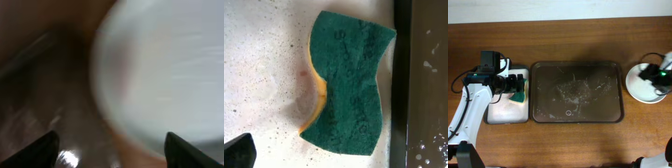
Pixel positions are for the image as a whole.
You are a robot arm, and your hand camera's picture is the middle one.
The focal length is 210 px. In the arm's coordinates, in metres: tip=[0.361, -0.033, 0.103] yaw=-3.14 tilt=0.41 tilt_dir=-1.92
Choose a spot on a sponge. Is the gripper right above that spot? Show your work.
Sponge: at (344, 82)
Going straight down, the gripper lands at: (342, 103)
Error right in the picture ~ 0.002 m
Error up in the picture ~ 0.017 m
Picture right, in the arm's axes = (cos(yaw), sin(yaw)) = (cos(-3.14), sin(-3.14)) = (-1.000, -0.002)
Picture up, in the arm's axes = (-sin(yaw), cos(yaw)) = (0.002, -1.000)
Move = error right * picture right + error up * picture up = 0.002 * (-1.000, -0.002) + 0.017 * (0.002, -1.000) = (-0.002, -0.017) m
Target = tip + move = (0.361, -0.033) + (-0.002, -0.017) = (0.359, -0.050) m
Distance to move = sqrt((-0.002)**2 + (-0.017)**2) = 0.017 m
Lined up (within 0.02 m)? 0.017 < 0.02, so yes
